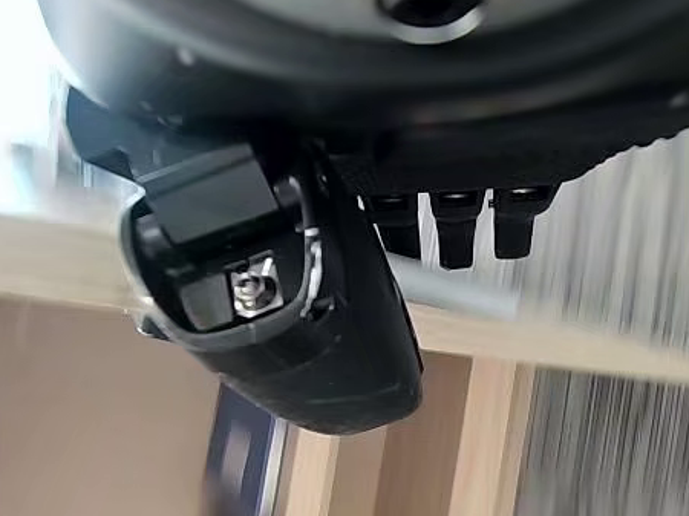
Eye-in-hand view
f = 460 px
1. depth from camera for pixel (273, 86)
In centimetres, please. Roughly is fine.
Its depth is about 5 cm.
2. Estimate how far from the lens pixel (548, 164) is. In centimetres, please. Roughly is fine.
6 cm or so.
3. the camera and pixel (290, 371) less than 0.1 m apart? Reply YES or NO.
YES.
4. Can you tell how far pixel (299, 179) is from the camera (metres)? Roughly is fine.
0.06 m, roughly.
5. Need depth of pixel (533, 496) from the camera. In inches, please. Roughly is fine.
Close to 26 in.
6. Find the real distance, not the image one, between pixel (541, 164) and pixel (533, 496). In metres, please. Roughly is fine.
The distance is about 0.76 m.
